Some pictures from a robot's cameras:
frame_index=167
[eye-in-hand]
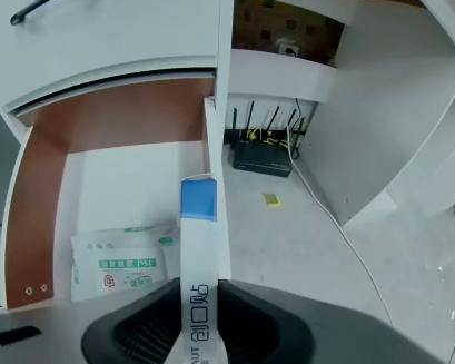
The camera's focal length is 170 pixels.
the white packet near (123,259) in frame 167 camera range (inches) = 6.8
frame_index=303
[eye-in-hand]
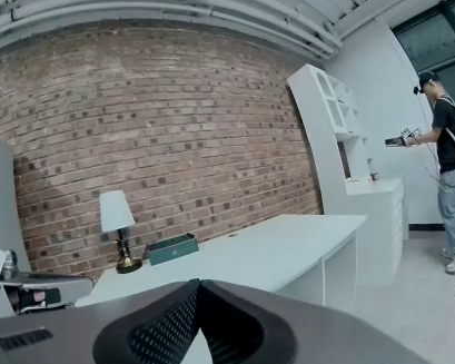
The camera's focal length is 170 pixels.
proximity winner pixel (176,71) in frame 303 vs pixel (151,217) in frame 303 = pixel (151,217) in frame 303
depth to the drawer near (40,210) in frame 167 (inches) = 6.6
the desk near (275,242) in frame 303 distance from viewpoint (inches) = 30.4
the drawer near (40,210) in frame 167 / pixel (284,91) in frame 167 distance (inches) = 31.0
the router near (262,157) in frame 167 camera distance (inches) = 30.2
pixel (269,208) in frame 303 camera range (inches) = 51.4
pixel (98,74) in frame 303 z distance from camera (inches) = 32.1
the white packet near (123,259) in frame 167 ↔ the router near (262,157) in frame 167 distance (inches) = 27.3
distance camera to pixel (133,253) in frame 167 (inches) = 7.0
